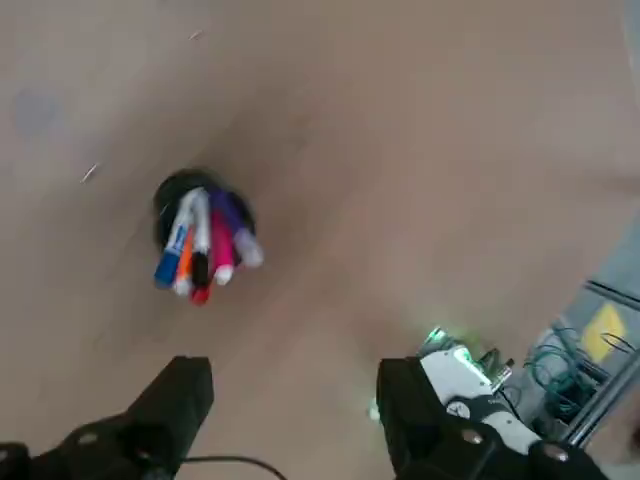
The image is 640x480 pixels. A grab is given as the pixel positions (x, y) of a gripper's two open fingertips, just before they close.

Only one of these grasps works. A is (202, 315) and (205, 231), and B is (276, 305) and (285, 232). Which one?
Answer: A

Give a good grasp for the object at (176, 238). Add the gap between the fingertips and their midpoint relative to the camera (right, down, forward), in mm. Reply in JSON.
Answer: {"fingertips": [[185, 303], [265, 244]], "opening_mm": 89, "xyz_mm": [-89, 27, 354]}

